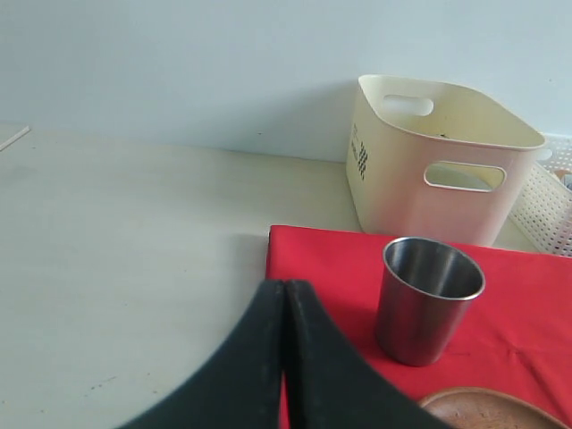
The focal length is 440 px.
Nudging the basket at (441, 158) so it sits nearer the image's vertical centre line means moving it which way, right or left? left
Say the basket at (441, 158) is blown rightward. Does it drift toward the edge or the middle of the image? the edge
